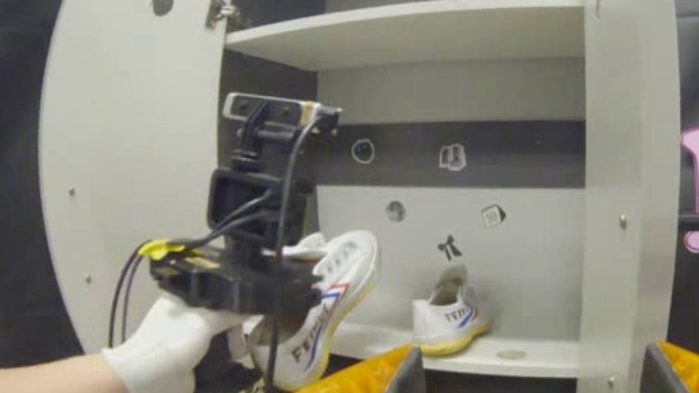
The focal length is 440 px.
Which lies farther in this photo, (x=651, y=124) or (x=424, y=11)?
(x=424, y=11)

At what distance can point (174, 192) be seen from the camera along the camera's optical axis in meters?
0.509

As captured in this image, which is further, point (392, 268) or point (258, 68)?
point (392, 268)

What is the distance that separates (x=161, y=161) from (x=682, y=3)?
3.468ft

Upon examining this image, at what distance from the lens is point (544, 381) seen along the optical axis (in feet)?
2.130

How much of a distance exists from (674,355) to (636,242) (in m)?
0.051

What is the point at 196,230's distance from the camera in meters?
0.541

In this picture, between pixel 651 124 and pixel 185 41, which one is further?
pixel 185 41

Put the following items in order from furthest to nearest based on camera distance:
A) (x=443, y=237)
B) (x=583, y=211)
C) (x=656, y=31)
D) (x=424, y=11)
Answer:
(x=443, y=237), (x=583, y=211), (x=424, y=11), (x=656, y=31)

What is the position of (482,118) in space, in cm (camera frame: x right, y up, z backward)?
(21.9, 15.0, -69.1)

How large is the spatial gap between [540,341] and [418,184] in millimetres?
369

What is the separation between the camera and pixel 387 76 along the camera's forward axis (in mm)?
767

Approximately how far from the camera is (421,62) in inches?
28.86

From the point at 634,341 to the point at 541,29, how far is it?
1.577 feet

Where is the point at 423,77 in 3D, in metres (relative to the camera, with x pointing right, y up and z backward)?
(0.121, 0.238, -0.735)

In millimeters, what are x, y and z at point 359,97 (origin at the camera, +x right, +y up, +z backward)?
(12, 206, -797)

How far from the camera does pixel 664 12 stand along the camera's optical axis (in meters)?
0.110

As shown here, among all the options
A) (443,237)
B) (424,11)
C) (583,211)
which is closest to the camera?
(424,11)

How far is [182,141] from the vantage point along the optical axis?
514 mm

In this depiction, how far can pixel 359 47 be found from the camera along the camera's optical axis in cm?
62.1

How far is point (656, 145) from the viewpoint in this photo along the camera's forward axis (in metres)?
0.118

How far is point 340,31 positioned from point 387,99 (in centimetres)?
26.5

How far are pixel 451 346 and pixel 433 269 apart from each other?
11.48 inches
